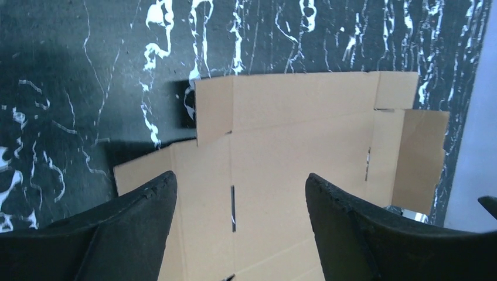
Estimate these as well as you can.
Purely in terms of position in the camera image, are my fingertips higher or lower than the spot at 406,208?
In the camera image, the fingertips appear higher than the spot at 406,208.
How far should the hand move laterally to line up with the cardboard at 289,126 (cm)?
6 cm right to line up with the cardboard at 289,126.
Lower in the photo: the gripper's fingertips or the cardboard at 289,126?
The gripper's fingertips are lower in the photo.
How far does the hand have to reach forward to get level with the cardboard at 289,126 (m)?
About 0.13 m.
